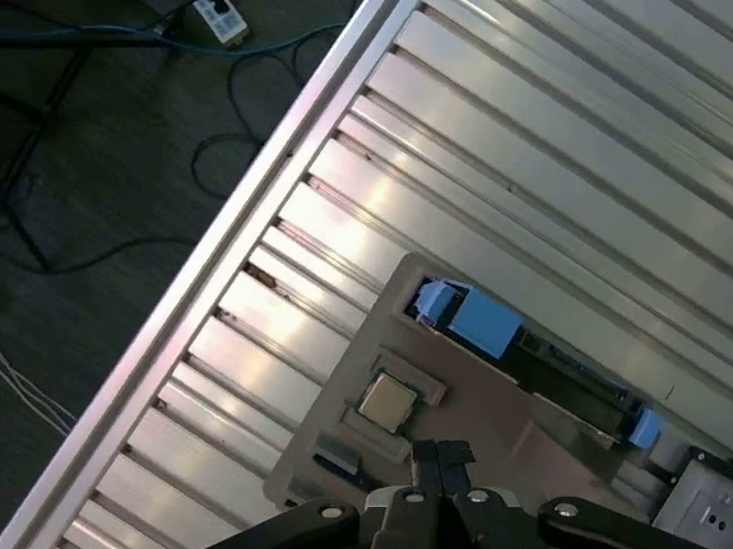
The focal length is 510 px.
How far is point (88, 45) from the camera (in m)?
1.073
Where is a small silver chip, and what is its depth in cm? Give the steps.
Pixel: (386, 405)
Edges: (367, 390), (408, 415)
Apparent size = sqrt((408 - 367)**2 + (415 - 390)**2) = 48 px
True size ~ 3.4 cm
Distance = focal length * true size / apparent size = 510 * 3.4 / 48 = 36.1 cm
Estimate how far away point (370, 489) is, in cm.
34.7
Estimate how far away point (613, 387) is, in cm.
22.4
